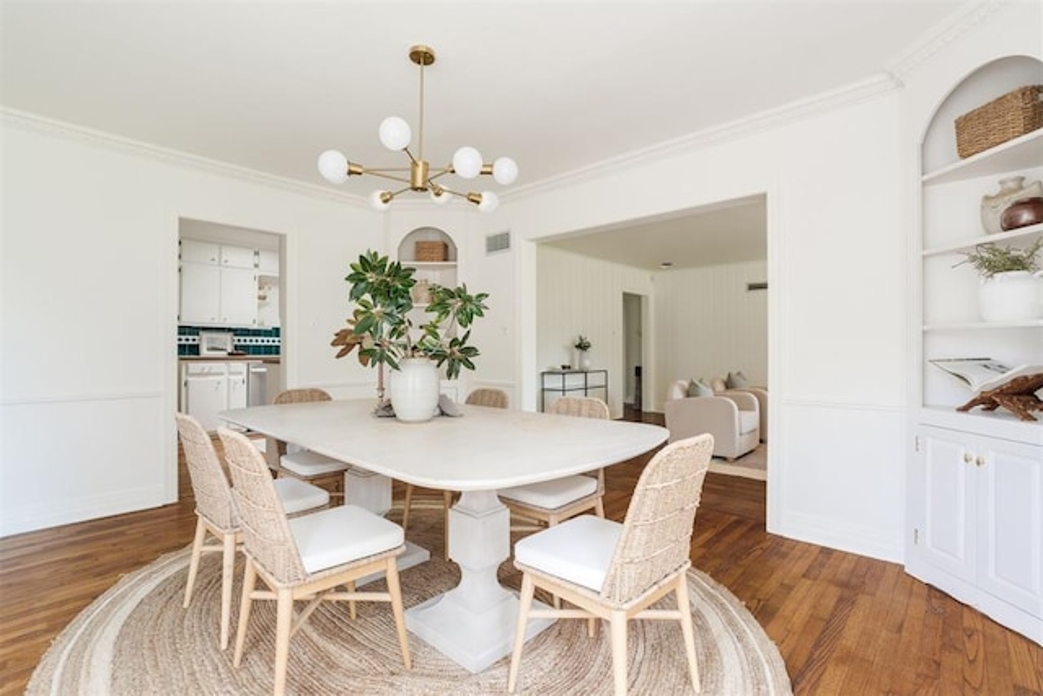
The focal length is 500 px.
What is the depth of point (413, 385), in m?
2.152
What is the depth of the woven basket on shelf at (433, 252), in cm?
464.1
